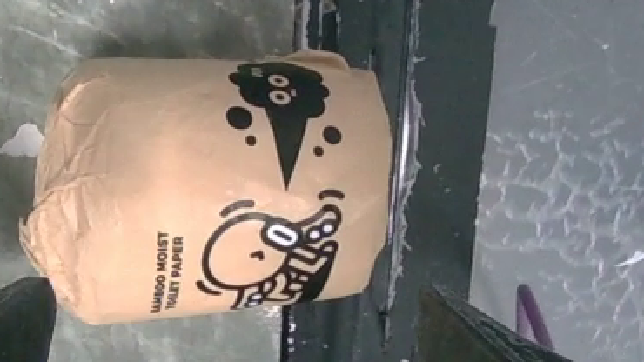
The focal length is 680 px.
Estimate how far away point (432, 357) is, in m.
0.138
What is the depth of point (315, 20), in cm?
34.5
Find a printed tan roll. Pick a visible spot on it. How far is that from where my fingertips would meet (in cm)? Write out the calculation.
Where the fingertips would meet: at (266, 303), depth ≈ 14.9 cm
Printed tan roll: at (202, 187), depth ≈ 23.9 cm
Ahead = object depth − fingertip depth = 23.9 − 14.9 = 9.0 cm
Right of the fingertips ≈ -2.2 cm
Down from the fingertips ≈ -2.9 cm
Straight-line distance = √(ahead² + right² + down²) = √(9.0² + (-2.2)² + (-2.9)²) = 9.7 cm
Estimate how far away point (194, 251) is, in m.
0.246
